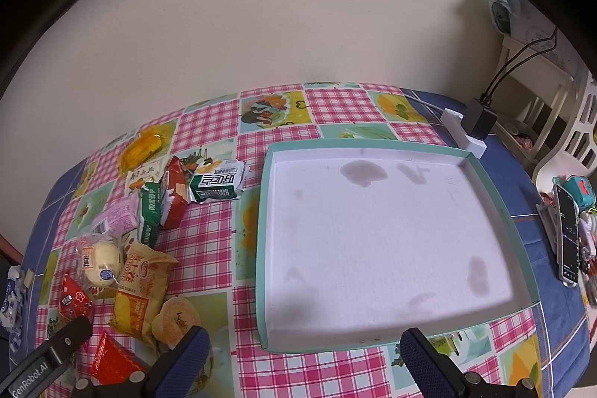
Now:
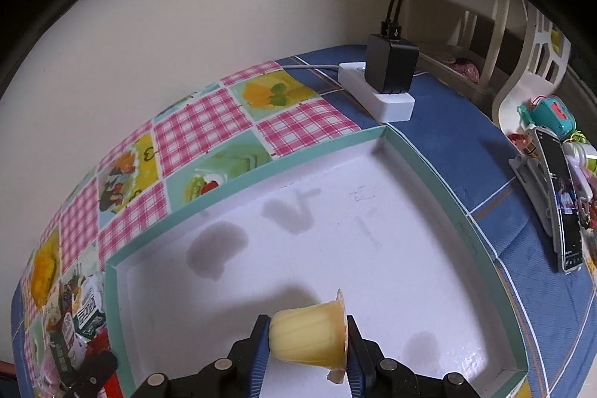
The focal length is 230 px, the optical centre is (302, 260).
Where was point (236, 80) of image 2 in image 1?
[372, 88]
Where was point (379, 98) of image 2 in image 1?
[467, 137]
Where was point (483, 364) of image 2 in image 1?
[510, 296]
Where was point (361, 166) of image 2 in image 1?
[452, 169]
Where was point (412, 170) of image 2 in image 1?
[479, 180]
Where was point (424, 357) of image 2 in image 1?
[479, 271]
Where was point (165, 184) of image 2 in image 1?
[318, 127]
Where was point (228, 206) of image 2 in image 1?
[377, 154]
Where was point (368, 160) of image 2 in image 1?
[456, 168]
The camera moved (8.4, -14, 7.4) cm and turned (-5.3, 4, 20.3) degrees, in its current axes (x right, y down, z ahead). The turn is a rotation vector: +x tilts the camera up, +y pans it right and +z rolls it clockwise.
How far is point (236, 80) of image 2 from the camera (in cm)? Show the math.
In image 1: (372, 88)
Lens distortion: too large to triangulate
Depth by eye: about 26.4 cm
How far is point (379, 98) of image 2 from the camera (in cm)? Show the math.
In image 1: (467, 137)
Lens distortion: too large to triangulate
Depth by eye: about 19.0 cm
